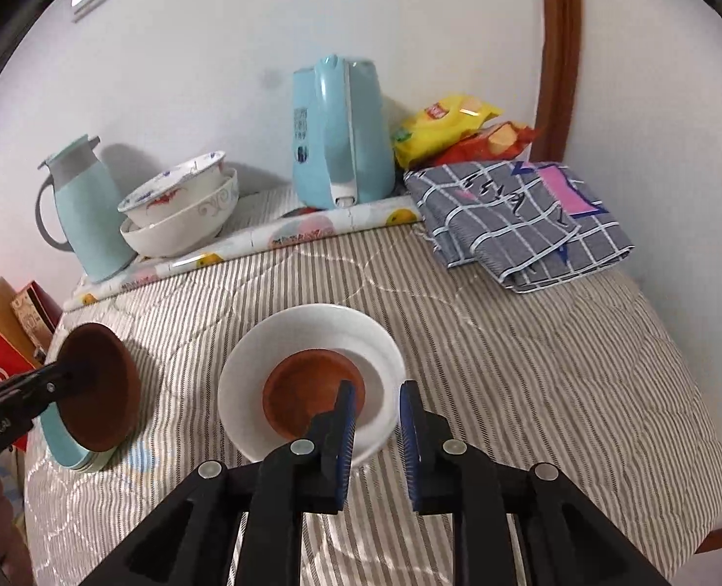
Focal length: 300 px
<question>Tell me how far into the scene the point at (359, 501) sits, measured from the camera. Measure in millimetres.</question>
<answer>About 173mm.</answer>
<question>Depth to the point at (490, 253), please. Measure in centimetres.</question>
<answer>About 25.8cm.</answer>
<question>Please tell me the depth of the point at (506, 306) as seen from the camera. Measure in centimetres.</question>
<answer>About 27.7cm.</answer>
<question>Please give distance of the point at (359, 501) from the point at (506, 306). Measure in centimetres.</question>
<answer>About 22.4cm.</answer>
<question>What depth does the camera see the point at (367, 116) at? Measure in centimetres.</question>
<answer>About 32.3cm.</answer>
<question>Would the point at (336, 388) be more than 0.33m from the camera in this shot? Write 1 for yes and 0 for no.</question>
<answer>0</answer>
